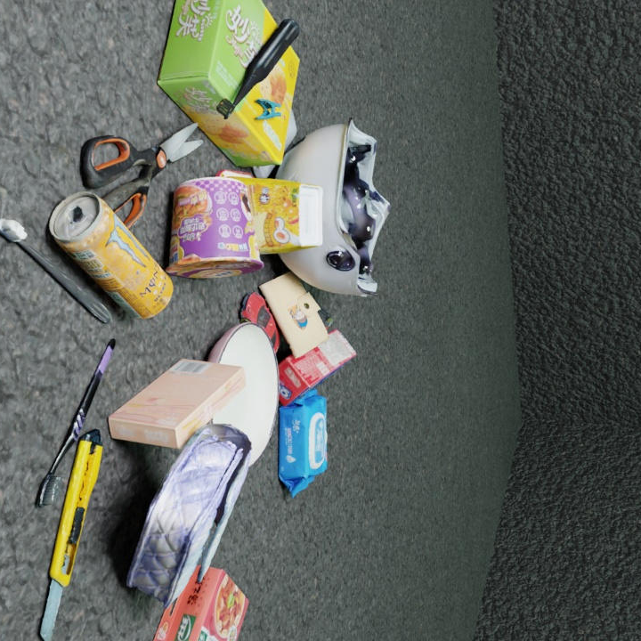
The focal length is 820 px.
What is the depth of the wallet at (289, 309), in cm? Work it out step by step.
Opposite edges: (278, 276), (315, 347)
Actual size ≈ 11.5 cm
Size in the image = √((315 − 278)² + (347 − 276)²) = 80 px
Depth = focal length × actual size ÷ size in the image = 820 × 11.5 ÷ 80 = 117.9 cm
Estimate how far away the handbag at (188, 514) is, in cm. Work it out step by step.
Opposite edges: (225, 425), (154, 598)
Actual size ≈ 19.6 cm
Size in the image = √((225 − 154)² + (598 − 425)²) = 187 px
Depth = focal length × actual size ÷ size in the image = 820 × 19.6 ÷ 187 = 85.9 cm
